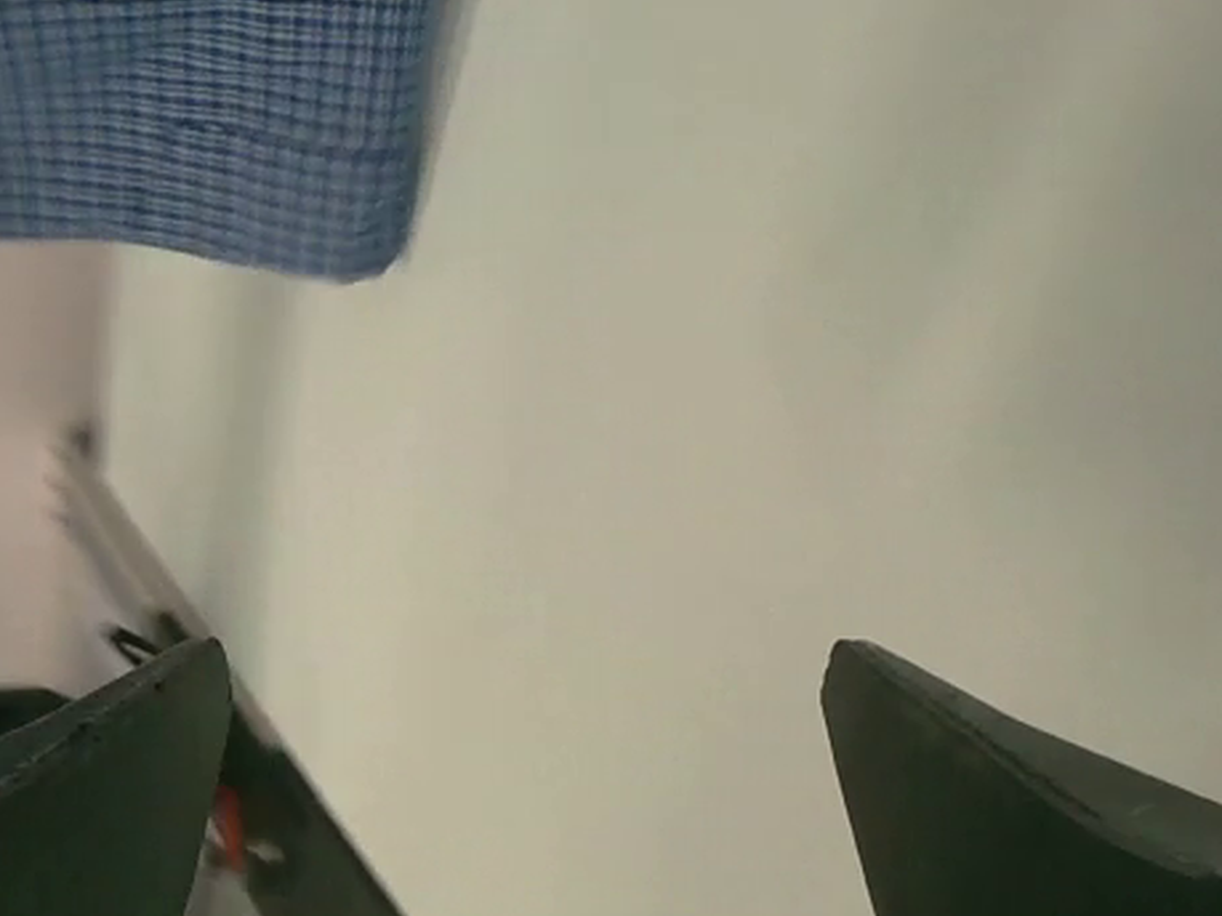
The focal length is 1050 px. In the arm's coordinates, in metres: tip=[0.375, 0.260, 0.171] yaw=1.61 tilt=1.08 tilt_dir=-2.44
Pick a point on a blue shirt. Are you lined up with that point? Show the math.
Blue shirt: pixel (129, 78)
Going straight down, the gripper lands at: (1020, 539)
Error right in the picture ≈ -0.273 m
Error up in the picture ≈ 0.149 m
Picture right, in the arm's axes = (cos(yaw), sin(yaw)) = (cos(1.61), sin(1.61)) = (-0.039, 0.999)
Picture up, in the arm's axes = (-sin(yaw), cos(yaw)) = (-0.999, -0.039)
Move = error right × picture right + error up × picture up = -0.273 × (-0.039, 0.999) + 0.149 × (-0.999, -0.039) = (-0.138, -0.279) m
Target = tip + move = (0.375, 0.260) + (-0.138, -0.279) = (0.237, -0.019) m
Distance to move = √((-0.138)² + (-0.279)²) = 0.311 m
Lined up (within 0.02 m)? 0.311 ≥ 0.02, so no
